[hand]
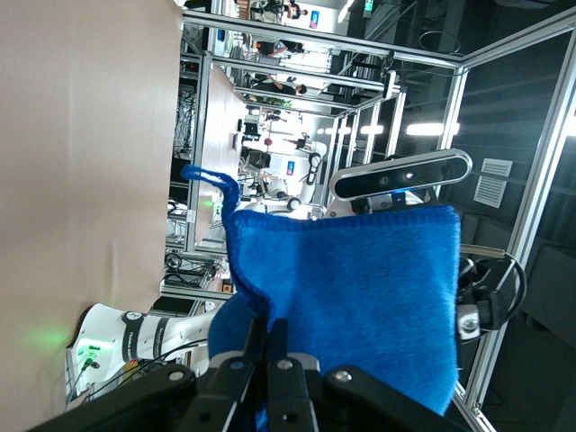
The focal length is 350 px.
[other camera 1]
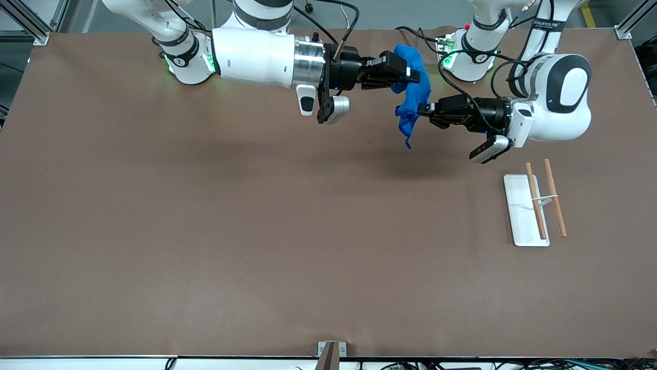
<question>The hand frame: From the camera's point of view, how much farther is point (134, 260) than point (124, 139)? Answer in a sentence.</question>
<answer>That's about 20.9 cm.</answer>
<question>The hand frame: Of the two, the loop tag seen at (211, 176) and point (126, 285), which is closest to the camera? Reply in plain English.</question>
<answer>The loop tag seen at (211, 176), by the look of it.</answer>
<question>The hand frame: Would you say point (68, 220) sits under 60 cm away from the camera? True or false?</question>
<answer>false</answer>
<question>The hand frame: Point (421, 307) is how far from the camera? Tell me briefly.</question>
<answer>Roughly 15.7 cm.</answer>
